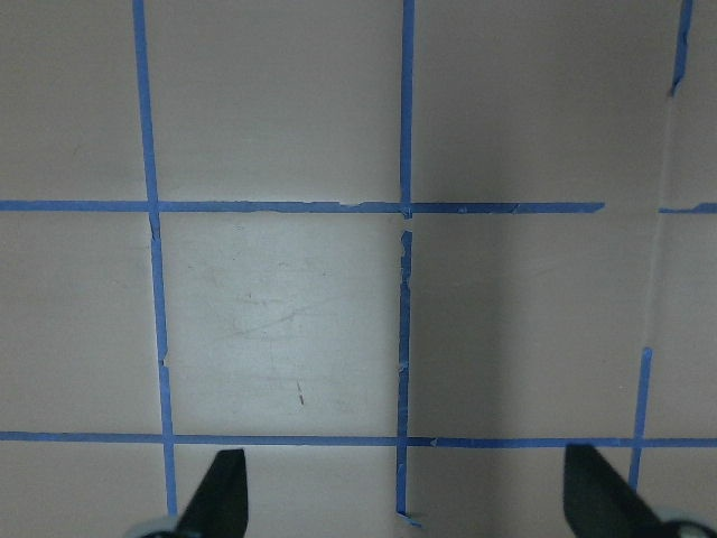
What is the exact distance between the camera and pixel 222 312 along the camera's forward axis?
1.671ft

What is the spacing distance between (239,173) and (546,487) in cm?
44.4

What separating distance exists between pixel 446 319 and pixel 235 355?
212 millimetres

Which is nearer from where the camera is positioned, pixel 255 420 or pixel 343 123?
pixel 343 123

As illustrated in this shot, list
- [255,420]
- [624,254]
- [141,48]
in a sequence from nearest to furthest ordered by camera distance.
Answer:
[141,48]
[624,254]
[255,420]

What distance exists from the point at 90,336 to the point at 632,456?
0.56 metres

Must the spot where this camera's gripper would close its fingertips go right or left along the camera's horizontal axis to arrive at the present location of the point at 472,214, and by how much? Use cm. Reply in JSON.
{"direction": "right", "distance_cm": 9.2}

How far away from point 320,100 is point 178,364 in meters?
0.29

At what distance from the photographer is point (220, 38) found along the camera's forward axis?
0.46 meters

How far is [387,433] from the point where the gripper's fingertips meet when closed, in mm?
387

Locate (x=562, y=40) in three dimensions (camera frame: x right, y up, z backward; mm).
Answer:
(179, 204, -460)

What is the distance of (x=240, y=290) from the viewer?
0.51 m

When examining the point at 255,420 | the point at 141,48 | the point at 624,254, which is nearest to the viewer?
the point at 141,48

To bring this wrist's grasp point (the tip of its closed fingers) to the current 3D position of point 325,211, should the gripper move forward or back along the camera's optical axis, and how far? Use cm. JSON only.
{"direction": "forward", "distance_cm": 33.0}

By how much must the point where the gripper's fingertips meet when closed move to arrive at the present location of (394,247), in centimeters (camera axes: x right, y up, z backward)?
(1.9, 8.0, -33.6)

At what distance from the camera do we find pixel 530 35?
0.46 m

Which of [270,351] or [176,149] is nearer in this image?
[176,149]

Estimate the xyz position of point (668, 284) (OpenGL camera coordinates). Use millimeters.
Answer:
(295, -13, -500)

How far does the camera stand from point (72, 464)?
541mm

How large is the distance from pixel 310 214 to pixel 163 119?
0.524 ft

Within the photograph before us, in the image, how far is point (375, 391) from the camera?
523mm

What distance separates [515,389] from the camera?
0.52 m

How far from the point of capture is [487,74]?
46.6 cm

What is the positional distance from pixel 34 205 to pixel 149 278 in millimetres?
126

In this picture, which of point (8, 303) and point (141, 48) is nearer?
point (141, 48)

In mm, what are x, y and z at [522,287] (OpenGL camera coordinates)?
(155, -16, -502)

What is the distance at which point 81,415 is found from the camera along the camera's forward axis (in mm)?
530
